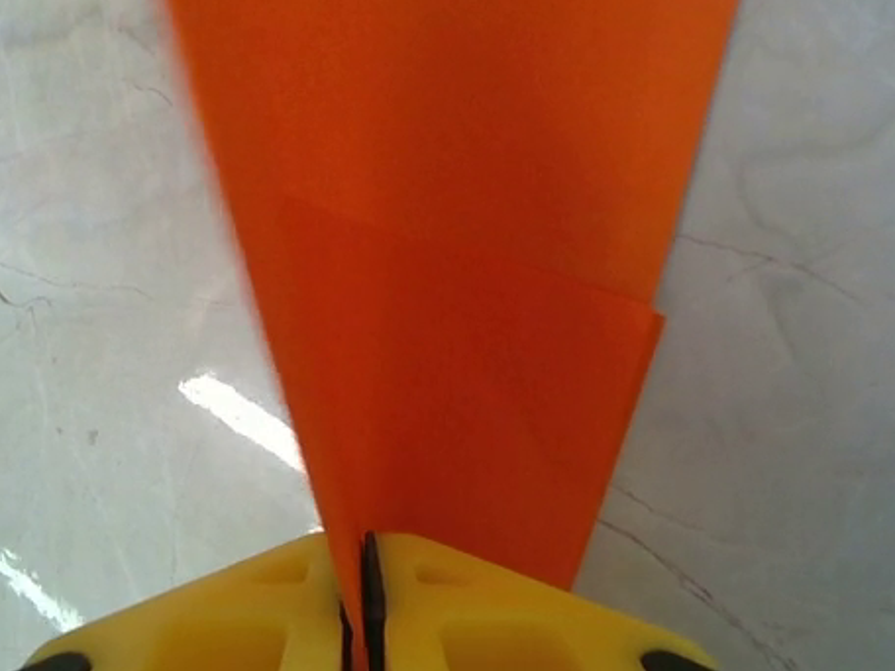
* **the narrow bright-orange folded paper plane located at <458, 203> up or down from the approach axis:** up
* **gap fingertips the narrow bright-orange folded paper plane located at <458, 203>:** 46 mm
